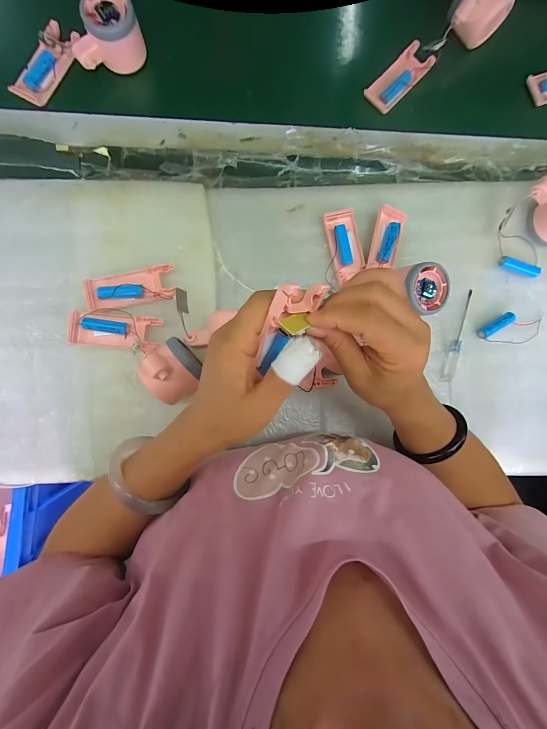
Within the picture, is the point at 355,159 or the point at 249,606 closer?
the point at 249,606

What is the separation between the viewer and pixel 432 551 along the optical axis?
8.43 inches

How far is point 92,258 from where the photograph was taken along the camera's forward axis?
38.1 centimetres

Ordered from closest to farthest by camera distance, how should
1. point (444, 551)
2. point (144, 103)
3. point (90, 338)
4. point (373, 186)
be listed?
point (444, 551) → point (90, 338) → point (373, 186) → point (144, 103)

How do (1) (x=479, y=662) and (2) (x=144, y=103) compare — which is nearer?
(1) (x=479, y=662)

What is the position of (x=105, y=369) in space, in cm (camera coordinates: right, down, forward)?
(-19.7, 0.6, 37.4)

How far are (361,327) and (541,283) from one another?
0.367m

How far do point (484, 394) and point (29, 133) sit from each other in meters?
0.650

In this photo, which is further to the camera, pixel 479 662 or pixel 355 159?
pixel 355 159

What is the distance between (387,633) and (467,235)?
44.1 cm

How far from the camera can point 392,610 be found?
0.188 meters

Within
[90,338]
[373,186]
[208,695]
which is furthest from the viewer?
[373,186]

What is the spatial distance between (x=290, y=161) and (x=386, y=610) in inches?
18.06

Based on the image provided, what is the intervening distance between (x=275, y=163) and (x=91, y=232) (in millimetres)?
242

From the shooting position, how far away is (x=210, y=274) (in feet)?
1.279

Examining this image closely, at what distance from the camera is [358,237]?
15.99 inches

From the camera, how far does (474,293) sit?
409 mm

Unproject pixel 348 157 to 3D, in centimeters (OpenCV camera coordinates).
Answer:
(9.5, -26.3, 40.5)

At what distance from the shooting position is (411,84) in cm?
42.0

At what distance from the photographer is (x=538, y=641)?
17.1 centimetres

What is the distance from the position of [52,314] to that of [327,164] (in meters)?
0.383

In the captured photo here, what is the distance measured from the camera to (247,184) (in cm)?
40.2

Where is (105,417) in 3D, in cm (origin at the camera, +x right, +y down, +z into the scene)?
(-19.6, 6.2, 37.4)
